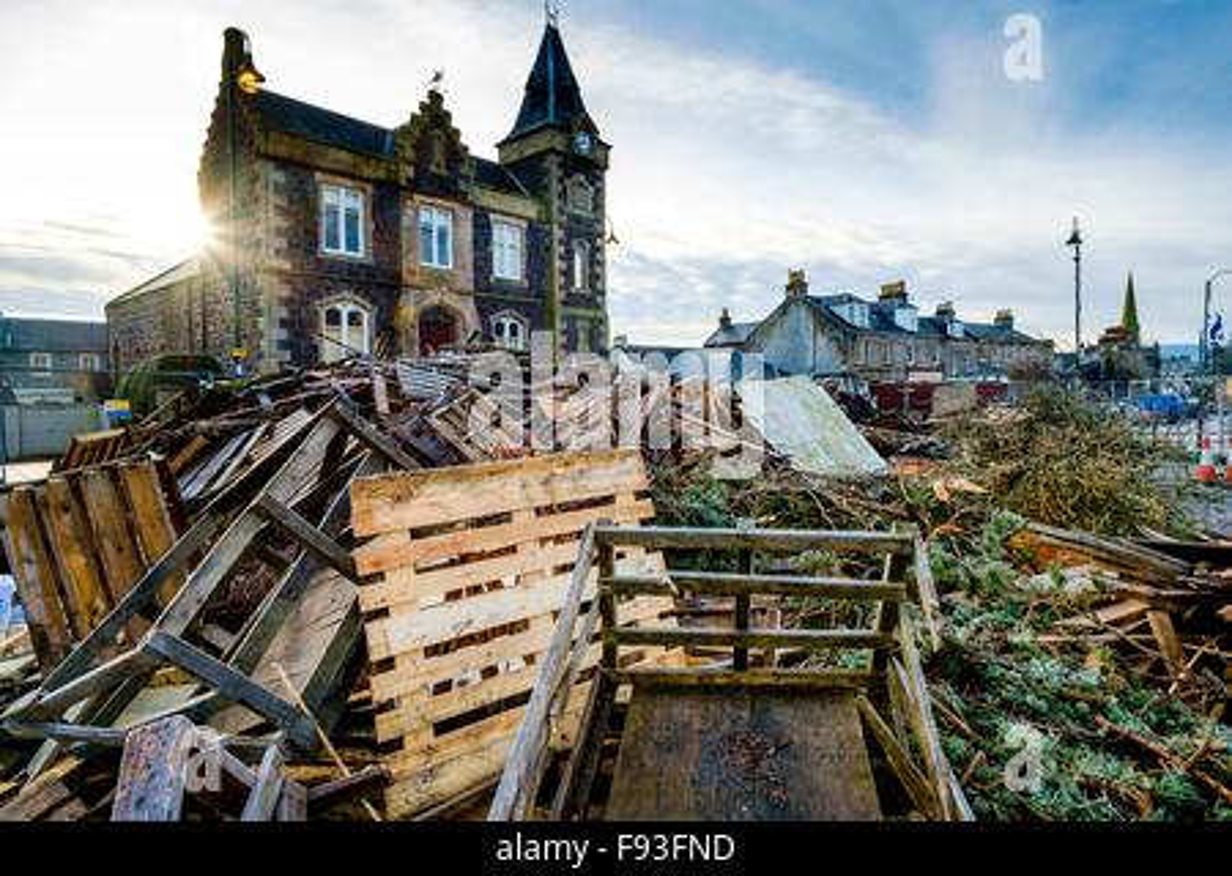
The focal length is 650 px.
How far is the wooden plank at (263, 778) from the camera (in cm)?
245.0
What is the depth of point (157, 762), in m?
2.246
